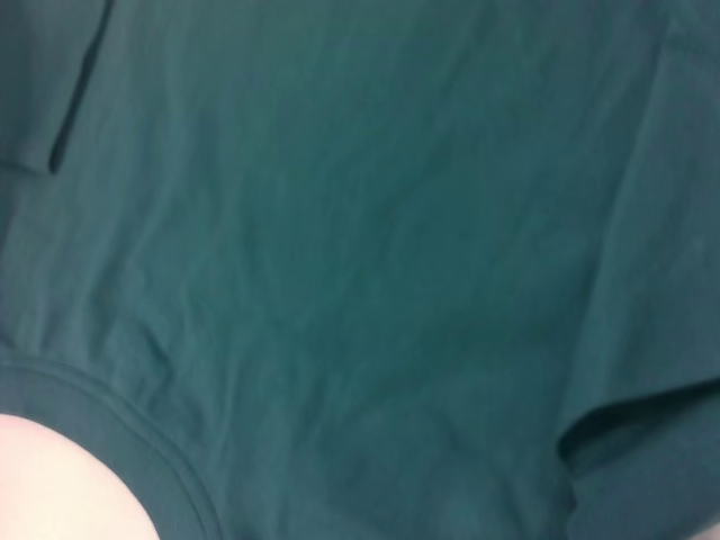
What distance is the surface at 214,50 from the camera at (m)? 0.313 meters.
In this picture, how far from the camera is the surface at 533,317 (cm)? 21.3 centimeters.
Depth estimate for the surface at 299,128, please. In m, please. 0.277 meters.
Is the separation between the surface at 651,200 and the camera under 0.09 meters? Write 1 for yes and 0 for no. 0
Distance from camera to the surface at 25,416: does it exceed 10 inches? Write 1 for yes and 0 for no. 1
